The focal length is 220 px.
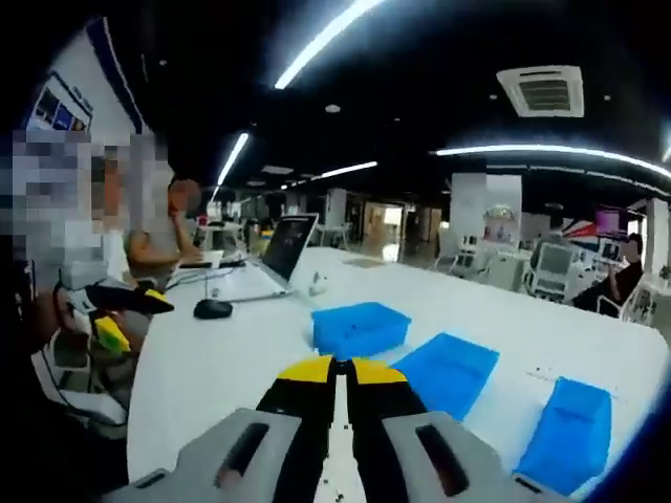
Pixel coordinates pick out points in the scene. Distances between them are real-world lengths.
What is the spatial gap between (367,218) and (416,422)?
477.9 cm

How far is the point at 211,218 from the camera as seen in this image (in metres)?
4.81

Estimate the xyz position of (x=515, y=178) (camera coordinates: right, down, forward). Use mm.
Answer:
(3074, -1319, 2835)

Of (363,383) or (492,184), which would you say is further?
(492,184)

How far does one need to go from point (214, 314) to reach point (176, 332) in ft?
0.35

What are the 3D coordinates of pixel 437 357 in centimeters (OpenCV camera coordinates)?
(16.4, 17.7, 31.9)

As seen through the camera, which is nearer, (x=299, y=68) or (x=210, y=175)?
(x=299, y=68)

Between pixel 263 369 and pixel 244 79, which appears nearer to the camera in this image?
pixel 263 369

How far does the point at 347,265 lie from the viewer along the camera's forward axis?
116.2 centimetres

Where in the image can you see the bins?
(360, 329)

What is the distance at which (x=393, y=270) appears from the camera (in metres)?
1.09

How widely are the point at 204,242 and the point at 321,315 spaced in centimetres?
528.4

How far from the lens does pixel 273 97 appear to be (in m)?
2.40

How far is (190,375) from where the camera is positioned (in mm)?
242

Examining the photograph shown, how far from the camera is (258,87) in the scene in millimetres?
2114

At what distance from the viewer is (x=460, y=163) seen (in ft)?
13.21

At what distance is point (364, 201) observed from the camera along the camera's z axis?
187.04 inches

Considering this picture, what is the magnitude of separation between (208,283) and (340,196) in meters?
4.47
